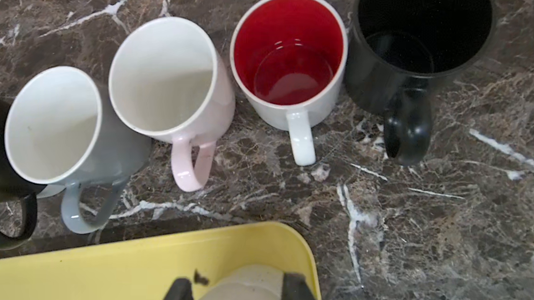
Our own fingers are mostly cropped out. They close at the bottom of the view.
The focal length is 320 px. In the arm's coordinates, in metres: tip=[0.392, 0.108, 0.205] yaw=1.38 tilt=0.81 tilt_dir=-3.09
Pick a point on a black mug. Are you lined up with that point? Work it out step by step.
Black mug: pixel (424, 23)
Going straight down, the gripper lands at: (288, 245)
Gap right in the picture ≈ 0.118 m
Gap up in the picture ≈ 0.158 m
Picture right, in the arm's axes = (cos(yaw), sin(yaw)) = (cos(1.38), sin(1.38)) = (0.190, 0.982)
Picture up, in the arm's axes = (-sin(yaw), cos(yaw)) = (-0.982, 0.190)
Move = gap right × picture right + gap up × picture up = 0.118 × (0.190, 0.982) + 0.158 × (-0.982, 0.190) = (-0.133, 0.146) m
Target = tip + move = (0.392, 0.108) + (-0.133, 0.146) = (0.259, 0.254) m
Distance to move = √((-0.133)² + 0.146²) = 0.197 m
Lined up (within 0.02 m)? 0.197 ≥ 0.02, so no
